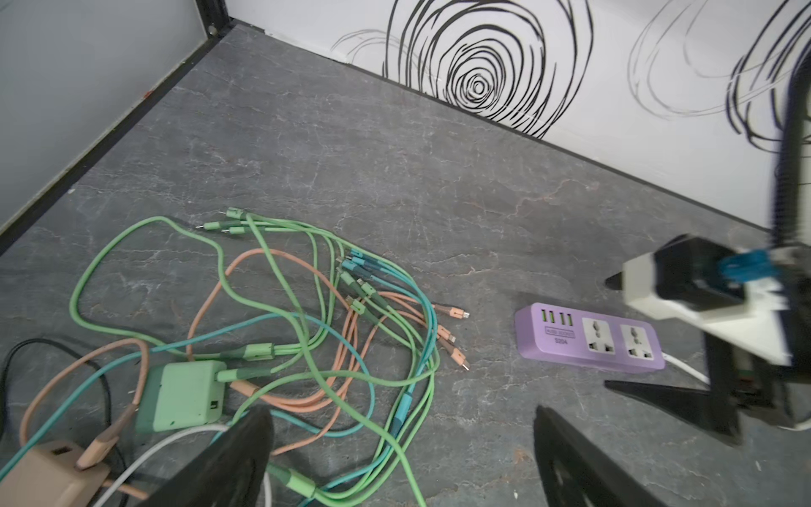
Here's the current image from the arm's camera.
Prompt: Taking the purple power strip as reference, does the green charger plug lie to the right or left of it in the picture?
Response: left

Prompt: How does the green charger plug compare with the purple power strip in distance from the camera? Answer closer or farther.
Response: closer

